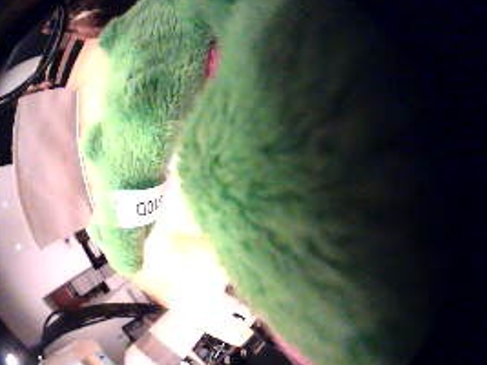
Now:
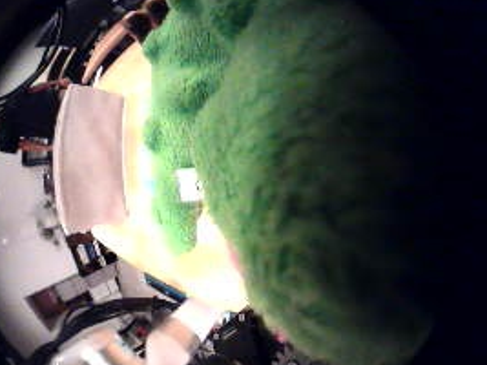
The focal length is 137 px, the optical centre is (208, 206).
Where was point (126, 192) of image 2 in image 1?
[90, 195]
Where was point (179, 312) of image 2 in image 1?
[157, 327]
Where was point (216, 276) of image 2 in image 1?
[184, 302]
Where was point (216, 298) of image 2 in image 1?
[192, 320]
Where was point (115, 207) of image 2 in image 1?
[80, 213]
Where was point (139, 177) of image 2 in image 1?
[92, 178]
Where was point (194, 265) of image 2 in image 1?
[160, 285]
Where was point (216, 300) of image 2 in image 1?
[193, 321]
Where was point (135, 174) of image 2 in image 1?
[90, 174]
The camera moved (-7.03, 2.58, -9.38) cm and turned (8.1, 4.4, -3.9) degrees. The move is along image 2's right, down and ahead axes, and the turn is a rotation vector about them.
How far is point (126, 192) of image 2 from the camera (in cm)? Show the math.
In image 1: (90, 195)
Lens distortion: too large to triangulate
Depth ≈ 32.2 cm
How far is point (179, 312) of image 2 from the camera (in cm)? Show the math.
In image 1: (157, 327)
Lens distortion: too large to triangulate
Depth ≈ 25.7 cm
